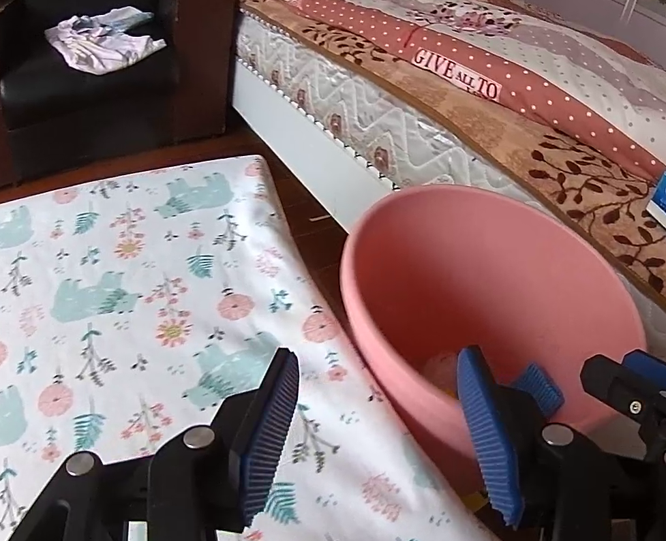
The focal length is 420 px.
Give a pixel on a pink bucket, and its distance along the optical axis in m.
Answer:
[493, 281], 0.375 m

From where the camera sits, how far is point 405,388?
0.674 ft

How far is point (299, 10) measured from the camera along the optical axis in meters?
0.899

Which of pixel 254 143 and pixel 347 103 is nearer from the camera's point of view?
pixel 347 103

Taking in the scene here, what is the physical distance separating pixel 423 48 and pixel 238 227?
539 mm

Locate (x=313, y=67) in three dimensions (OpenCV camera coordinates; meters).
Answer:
(-0.053, -0.447, 0.856)

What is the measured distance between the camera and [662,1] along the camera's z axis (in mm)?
1540

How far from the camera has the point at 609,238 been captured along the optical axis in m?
0.419

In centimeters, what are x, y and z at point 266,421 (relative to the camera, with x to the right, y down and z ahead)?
(-1.6, 3.4, 9.0)

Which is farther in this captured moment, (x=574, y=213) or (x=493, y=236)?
(x=574, y=213)

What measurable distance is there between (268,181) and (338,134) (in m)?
0.531

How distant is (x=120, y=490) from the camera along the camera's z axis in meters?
0.070

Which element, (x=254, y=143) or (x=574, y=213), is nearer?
(x=574, y=213)

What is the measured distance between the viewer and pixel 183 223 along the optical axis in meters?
0.311

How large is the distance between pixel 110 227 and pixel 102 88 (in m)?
0.941

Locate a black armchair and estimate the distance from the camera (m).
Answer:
(91, 42), 0.927 m

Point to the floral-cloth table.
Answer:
(64, 294)

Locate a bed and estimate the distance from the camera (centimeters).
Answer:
[521,110], 54.6 centimeters

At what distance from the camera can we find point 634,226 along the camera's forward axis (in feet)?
1.331

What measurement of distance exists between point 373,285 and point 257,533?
0.217m

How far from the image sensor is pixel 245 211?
32.0 centimetres
